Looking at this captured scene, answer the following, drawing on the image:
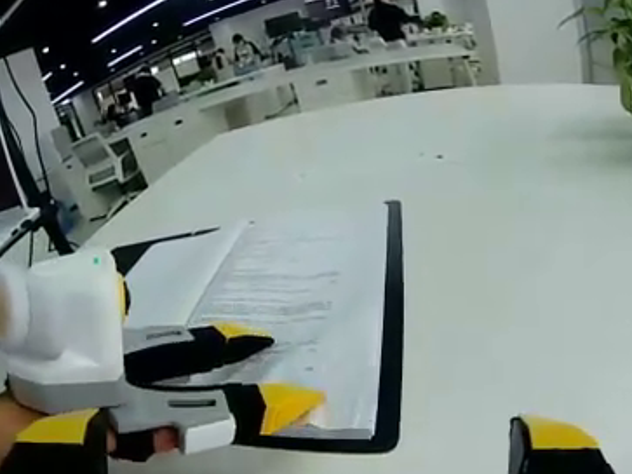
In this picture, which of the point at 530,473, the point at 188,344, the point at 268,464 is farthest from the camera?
the point at 188,344

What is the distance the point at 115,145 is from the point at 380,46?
101.49 inches

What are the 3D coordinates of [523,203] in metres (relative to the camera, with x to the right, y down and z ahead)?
(0.242, -0.043, 0.381)

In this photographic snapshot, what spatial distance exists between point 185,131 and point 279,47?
3.554 metres

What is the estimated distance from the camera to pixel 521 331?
23.6 centimetres

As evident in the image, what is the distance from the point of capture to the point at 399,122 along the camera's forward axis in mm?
777

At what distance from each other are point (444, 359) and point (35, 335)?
246mm

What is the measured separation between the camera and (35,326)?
4.62 inches

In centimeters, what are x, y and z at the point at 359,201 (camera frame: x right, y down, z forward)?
(5.8, -4.7, 48.3)

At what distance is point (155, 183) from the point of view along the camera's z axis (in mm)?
895

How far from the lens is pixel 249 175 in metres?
0.706

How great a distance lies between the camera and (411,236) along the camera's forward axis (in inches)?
15.06

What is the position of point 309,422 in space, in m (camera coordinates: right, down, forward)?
(-0.004, 0.117, 0.211)

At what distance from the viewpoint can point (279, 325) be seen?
11.83 inches

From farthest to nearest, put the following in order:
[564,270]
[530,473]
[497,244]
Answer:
[497,244], [564,270], [530,473]

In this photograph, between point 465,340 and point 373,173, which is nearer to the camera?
point 465,340

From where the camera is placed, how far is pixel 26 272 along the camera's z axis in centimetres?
12.2

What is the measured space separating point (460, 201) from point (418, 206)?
52 mm

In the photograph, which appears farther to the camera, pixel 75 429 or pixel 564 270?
pixel 564 270

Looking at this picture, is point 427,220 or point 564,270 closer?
point 564,270

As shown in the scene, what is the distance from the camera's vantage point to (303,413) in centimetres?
21.2

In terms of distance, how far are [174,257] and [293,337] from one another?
0.896 ft

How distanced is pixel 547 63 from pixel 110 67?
615.7 cm
